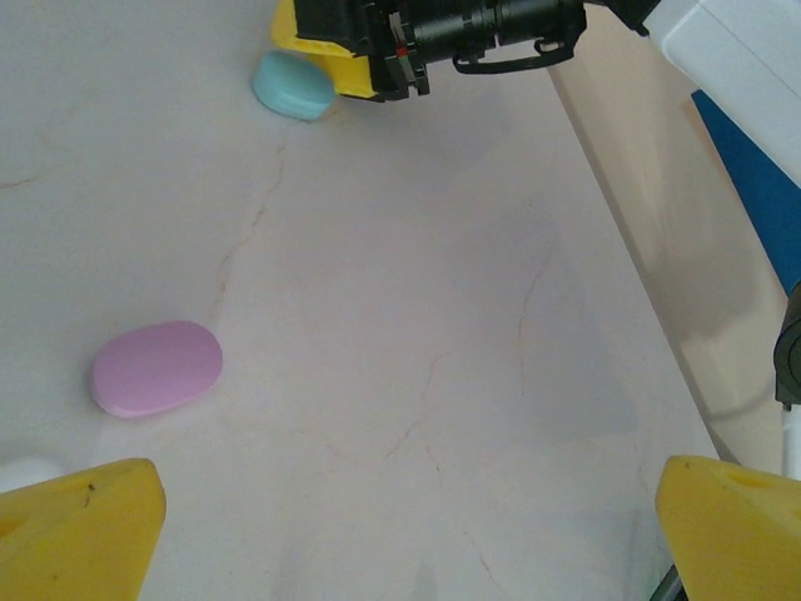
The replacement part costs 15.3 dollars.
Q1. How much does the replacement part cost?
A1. 15.3 dollars

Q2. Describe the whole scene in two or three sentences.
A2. A pale, marble-patterned surface holds a few smooth, rounded objects, including a pinkish-purple one and a light blue one. A robot arm with a black and yellow gripper reaches in at the top, next to the light blue object. Two yellow gripper fingers show at the lower left and lower right corners.

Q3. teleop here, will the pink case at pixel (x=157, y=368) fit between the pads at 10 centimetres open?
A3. yes

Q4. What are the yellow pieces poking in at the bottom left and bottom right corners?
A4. Gripper fingers

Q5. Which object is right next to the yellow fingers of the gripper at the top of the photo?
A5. The light blue rounded object

